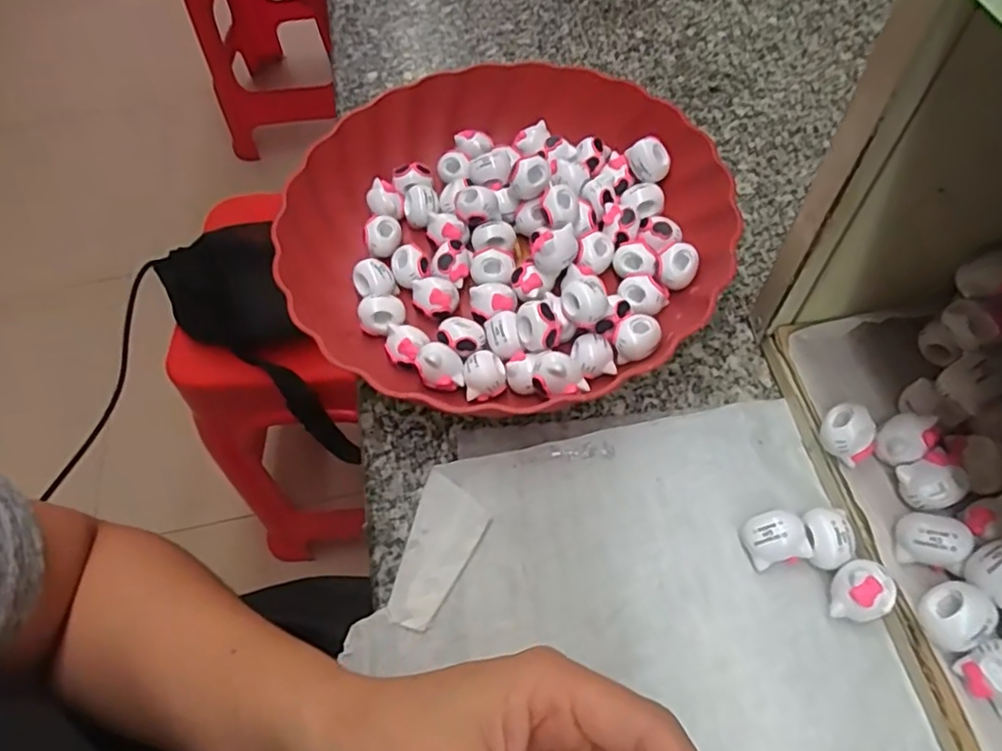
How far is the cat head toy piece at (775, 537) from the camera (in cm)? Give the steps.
Edges: (742, 544), (805, 526)
True span ≈ 2.9 cm
Span in pixels = √((805 − 742)² + (544 − 526)²) = 66 px
Focal length ≈ 630 px
Distance from the camera = focal length × true span ÷ span in pixels = 630 × 2.9 ÷ 66 = 27.7 cm
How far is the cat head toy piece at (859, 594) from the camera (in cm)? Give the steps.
Edges: (829, 591), (897, 591)
True span ≈ 2.8 cm
Span in pixels = 897 − 829 = 68 px
Distance from the camera = focal length × true span ÷ span in pixels = 630 × 2.8 ÷ 68 = 25.9 cm
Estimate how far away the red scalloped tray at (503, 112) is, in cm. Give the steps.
Edges: (274, 231), (742, 231)
True span ≈ 26.7 cm
Span in pixels = 742 − 274 = 468 px
Distance from the camera = focal length × true span ÷ span in pixels = 630 × 26.7 ÷ 468 = 35.9 cm
